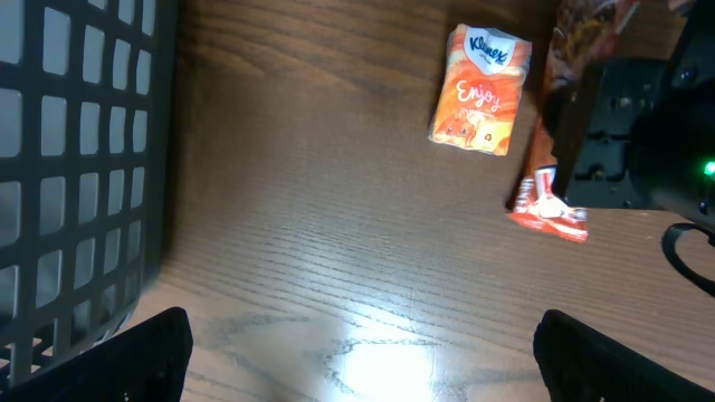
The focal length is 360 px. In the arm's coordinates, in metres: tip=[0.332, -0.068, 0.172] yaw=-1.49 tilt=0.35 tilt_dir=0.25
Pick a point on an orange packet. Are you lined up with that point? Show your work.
Orange packet: at (487, 55)
Spot straight below the gripper: (373, 218)
Gap right in the picture ≈ 0.070 m
Gap up in the picture ≈ 0.110 m
Picture right, in the arm's axes = (cos(yaw), sin(yaw)) = (cos(-1.49), sin(-1.49)) = (0.081, -0.997)
Picture up, in the arm's axes = (-sin(yaw), cos(yaw)) = (0.997, 0.081)
Move = gap right × picture right + gap up × picture up = 0.070 × (0.081, -0.997) + 0.110 × (0.997, 0.081) = (0.115, -0.061) m
Goal = tip + move = (0.332, -0.068) + (0.115, -0.061) = (0.447, -0.129) m
Distance to move = √(0.115² + (-0.061)²) = 0.130 m
Lined up (within 0.02 m)? 0.130 ≥ 0.02, so no
